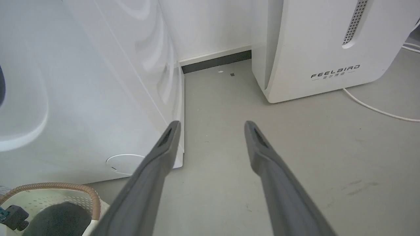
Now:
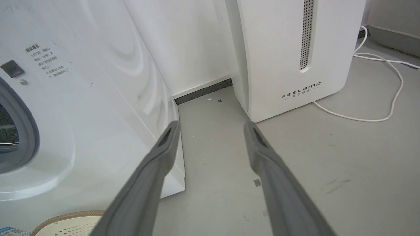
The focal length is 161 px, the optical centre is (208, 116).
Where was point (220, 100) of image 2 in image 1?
[232, 74]
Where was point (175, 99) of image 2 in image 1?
[182, 67]
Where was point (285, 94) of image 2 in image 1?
[316, 74]
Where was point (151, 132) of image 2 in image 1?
[149, 93]
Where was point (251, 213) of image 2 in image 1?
[255, 203]
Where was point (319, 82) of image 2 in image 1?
[358, 65]
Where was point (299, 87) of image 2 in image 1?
[334, 68]
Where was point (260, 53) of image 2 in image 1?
[302, 11]
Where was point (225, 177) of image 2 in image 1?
[229, 159]
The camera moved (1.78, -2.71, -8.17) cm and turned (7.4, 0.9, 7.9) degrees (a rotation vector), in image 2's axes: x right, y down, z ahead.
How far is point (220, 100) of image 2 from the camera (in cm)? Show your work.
In image 1: (232, 74)
Lens distortion: small
Corrected for the turn = (232, 74) rotated by (-7.4, -0.9, -7.9) degrees = (224, 93)
Parallax in y = 93 - 100 = -7 px, too small to triangulate
Depth by eye ≈ 83.1 cm
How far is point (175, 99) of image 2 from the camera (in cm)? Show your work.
In image 1: (182, 67)
Lens distortion: small
Corrected for the turn = (182, 67) rotated by (-7.4, -0.9, -7.9) degrees = (175, 93)
Parallax in y = 93 - 99 = -6 px, too small to triangulate
Depth by eye ≈ 89.6 cm
